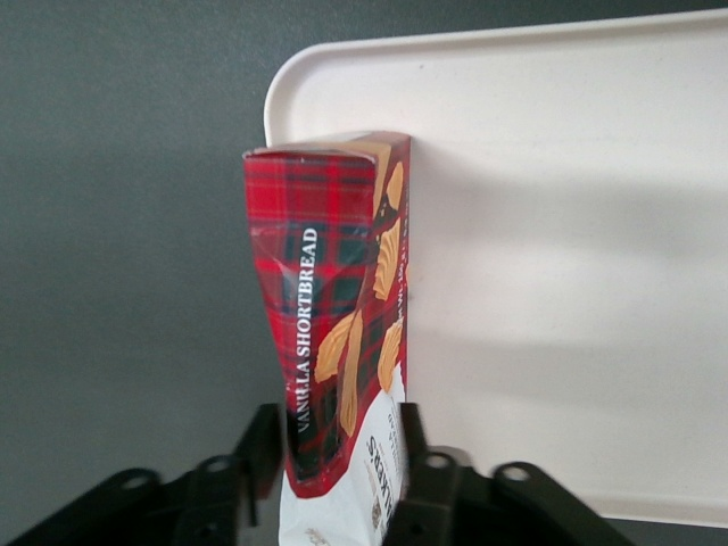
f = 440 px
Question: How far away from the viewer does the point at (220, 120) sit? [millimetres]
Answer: 233 mm

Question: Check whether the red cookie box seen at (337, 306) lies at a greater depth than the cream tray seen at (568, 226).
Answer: no

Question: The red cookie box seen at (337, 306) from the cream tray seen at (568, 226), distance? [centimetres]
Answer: 14.3 cm

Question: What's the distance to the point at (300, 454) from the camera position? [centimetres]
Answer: 15.0 cm

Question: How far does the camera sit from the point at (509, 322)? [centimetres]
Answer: 24.2 cm

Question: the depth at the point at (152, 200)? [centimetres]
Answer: 25.4 cm

